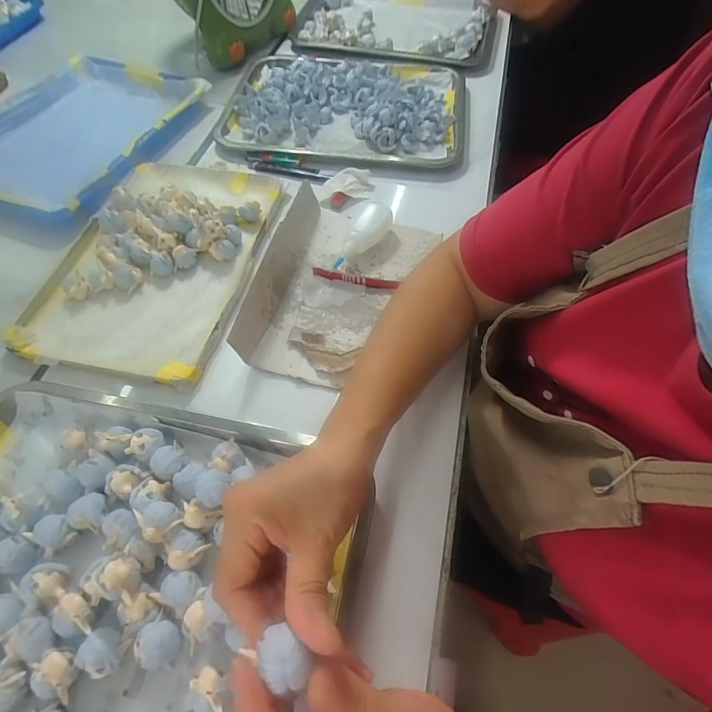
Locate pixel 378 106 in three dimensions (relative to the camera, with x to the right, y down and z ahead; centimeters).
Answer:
(3.3, -37.4, 62.5)

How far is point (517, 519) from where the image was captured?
12.29 inches

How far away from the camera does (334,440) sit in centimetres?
25.3

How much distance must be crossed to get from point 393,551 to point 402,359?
15.5cm

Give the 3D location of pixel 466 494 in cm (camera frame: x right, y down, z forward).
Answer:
(12.1, 15.2, 45.9)

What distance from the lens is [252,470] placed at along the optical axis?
34.6cm

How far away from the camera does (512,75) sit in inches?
30.64

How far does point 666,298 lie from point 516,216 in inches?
4.73

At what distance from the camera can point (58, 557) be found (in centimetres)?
31.9

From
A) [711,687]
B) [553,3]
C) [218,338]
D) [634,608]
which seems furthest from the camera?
[553,3]

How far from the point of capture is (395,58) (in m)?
0.717

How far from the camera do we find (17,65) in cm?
74.5

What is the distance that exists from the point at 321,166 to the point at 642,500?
522 millimetres

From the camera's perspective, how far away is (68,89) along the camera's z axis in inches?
25.95

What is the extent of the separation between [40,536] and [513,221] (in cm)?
42.1

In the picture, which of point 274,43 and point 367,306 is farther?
point 274,43

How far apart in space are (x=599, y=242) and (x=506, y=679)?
1010 millimetres

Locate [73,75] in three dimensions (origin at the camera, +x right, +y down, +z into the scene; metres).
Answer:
(-0.452, -0.450, 0.669)

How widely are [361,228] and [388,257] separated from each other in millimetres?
45

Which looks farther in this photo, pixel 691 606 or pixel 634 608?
pixel 634 608

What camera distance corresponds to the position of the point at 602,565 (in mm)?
236

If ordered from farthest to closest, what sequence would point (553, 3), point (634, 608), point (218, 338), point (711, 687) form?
point (553, 3) > point (218, 338) > point (634, 608) > point (711, 687)

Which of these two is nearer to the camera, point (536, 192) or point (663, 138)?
point (663, 138)
